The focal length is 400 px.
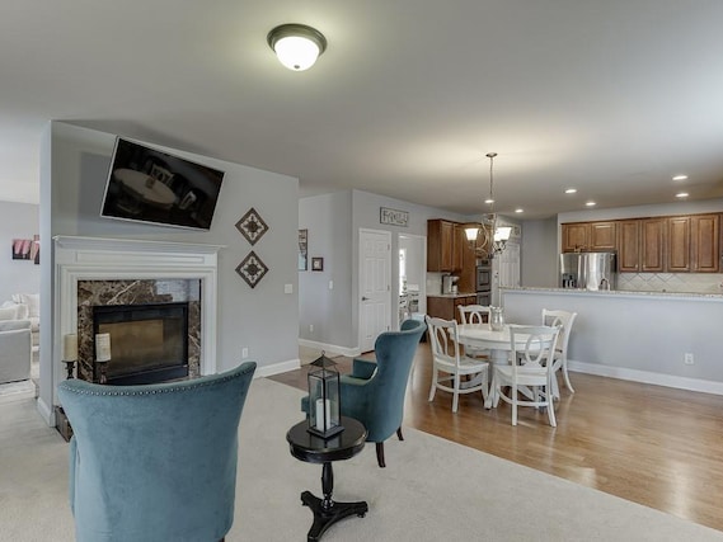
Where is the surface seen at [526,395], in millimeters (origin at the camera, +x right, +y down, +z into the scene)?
(1726, 1305, 4320)

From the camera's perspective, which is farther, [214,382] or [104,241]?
[104,241]

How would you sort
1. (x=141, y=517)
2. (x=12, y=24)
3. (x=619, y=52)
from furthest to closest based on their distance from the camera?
(x=619, y=52), (x=12, y=24), (x=141, y=517)

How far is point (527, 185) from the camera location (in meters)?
5.94

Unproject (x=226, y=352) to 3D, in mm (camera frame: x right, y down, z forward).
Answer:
(-1565, 942, 4632)

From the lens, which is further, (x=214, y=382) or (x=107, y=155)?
(x=107, y=155)

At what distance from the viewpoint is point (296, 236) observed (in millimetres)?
5430

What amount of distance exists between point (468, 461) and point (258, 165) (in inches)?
149

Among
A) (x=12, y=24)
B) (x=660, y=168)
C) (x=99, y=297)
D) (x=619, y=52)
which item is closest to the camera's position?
(x=12, y=24)

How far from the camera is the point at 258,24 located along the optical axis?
6.63ft

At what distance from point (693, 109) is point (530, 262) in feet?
23.7

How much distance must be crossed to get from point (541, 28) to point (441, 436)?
2886mm

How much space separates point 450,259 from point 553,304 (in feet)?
7.55

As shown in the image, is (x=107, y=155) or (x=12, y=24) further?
(x=107, y=155)

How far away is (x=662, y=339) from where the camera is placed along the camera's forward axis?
5.06 metres

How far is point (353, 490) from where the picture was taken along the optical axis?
2.46 metres

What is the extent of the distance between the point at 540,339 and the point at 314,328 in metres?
3.86

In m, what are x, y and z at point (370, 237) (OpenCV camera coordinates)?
(0.13, -0.53, 6.47)

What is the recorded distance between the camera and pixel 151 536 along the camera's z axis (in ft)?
4.89

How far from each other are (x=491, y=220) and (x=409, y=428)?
2.45 metres

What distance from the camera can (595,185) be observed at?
5861 millimetres

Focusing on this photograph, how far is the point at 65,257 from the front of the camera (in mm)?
3319

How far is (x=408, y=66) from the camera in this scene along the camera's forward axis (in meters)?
2.48
